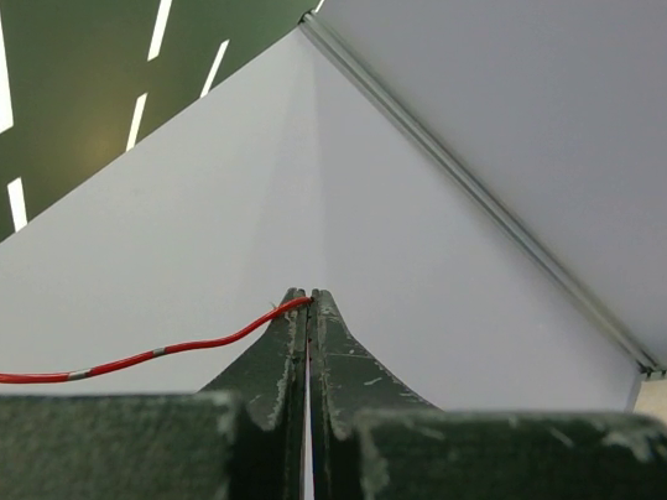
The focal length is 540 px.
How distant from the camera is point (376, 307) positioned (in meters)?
0.877

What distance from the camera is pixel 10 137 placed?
231.7 cm

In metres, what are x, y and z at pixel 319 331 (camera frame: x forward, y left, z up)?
(0.110, 0.003, -0.017)

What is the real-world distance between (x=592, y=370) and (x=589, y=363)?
14 mm

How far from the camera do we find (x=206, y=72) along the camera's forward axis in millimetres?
3179

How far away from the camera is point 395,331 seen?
878mm

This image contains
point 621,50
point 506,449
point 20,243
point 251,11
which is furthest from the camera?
point 251,11

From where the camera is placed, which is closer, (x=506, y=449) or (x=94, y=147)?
(x=506, y=449)

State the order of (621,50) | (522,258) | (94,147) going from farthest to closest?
(94,147) → (522,258) → (621,50)

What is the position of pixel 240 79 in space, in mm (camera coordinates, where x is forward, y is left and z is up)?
(909, 161, 294)

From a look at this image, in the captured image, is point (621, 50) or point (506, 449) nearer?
point (506, 449)

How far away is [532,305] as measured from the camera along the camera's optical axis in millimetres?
1025

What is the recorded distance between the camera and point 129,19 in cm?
245.3

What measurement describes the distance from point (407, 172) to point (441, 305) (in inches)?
10.00

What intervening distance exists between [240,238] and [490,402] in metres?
0.497

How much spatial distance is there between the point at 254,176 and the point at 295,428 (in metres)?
0.818

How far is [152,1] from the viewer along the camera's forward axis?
8.239 feet

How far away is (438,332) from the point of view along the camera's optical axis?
91.3 cm

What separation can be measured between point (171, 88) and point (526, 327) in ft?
8.588

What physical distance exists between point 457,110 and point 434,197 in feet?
0.532

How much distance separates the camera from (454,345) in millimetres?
918

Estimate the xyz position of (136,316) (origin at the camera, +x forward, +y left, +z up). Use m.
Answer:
(0.710, 0.266, -0.089)

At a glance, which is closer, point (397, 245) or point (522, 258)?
point (397, 245)
